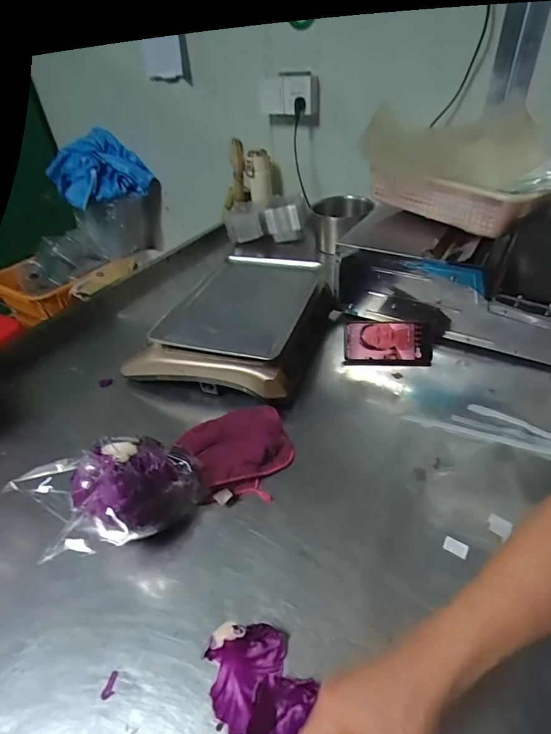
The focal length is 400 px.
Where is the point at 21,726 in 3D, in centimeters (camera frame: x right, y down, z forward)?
(-25.0, 35.4, 39.2)

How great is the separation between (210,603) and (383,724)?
245 mm

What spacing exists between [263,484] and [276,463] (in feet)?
0.123

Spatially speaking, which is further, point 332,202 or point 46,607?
point 332,202

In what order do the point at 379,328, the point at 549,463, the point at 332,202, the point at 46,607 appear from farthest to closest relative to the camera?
the point at 332,202, the point at 379,328, the point at 549,463, the point at 46,607

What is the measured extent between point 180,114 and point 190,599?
1.572 meters

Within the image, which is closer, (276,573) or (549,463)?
(276,573)

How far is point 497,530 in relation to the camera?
49.2cm

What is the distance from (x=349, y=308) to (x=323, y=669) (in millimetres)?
640

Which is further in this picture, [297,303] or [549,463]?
[297,303]

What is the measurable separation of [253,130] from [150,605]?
1.358 meters

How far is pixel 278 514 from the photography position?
53.7cm

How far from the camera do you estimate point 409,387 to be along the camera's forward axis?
711 mm

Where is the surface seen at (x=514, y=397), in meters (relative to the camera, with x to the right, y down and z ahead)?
(0.409, 0.052, 0.681)

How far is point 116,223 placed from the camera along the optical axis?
5.235 feet

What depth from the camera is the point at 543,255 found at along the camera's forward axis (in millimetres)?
935

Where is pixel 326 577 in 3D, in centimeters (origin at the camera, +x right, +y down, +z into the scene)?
(6.1, 25.1, 47.4)

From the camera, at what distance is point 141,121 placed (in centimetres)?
158.7

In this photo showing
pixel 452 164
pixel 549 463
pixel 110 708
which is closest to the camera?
pixel 110 708

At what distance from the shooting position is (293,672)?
0.405m

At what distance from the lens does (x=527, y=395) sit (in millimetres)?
682

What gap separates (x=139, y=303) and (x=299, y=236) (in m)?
0.506

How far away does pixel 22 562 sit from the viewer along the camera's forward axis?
51.4 centimetres
